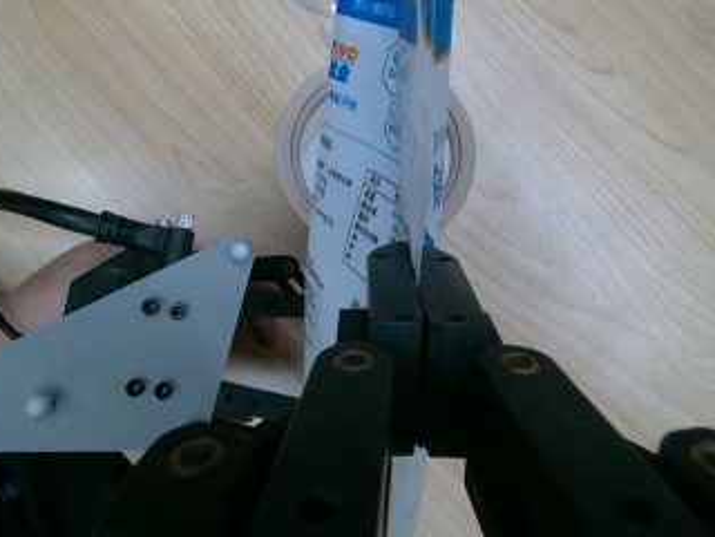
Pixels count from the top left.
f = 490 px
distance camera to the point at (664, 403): 282 mm
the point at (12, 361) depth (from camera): 122 mm
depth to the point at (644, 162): 284 mm
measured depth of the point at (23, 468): 306 mm
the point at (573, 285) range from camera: 283 mm
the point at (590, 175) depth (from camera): 284 mm
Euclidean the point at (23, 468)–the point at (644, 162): 425 mm
